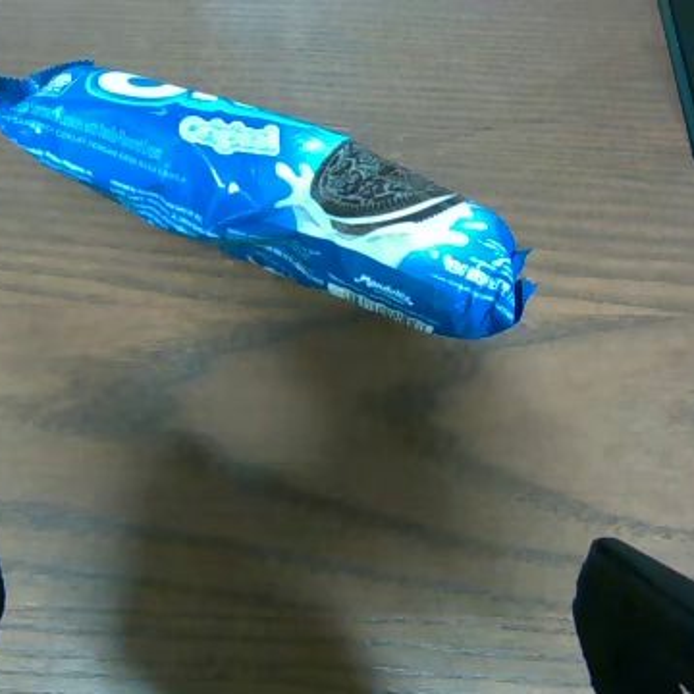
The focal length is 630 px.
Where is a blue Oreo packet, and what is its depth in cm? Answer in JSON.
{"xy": [255, 182], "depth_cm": 19.3}
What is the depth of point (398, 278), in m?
0.183
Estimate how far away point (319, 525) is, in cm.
19.2
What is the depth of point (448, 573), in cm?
18.6
